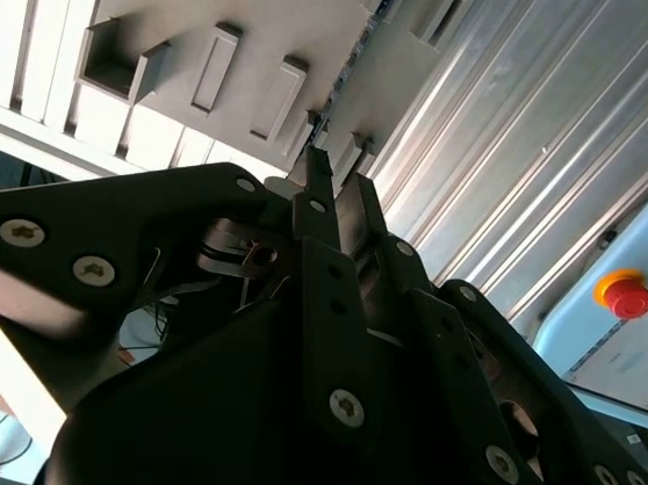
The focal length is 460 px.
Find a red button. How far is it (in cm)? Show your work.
Pixel: (624, 290)
Opposite edges: (612, 273), (633, 318)
Size in the image = √((633 − 612)² + (318 − 273)²) = 50 px
Physical size ≈ 3.5 cm
Distance from the camera = focal length × physical size / size in the image = 460 × 3.5 / 50 = 32.2 cm
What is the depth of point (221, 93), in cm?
31.3
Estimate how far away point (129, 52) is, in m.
0.303
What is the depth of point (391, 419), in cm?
7.7
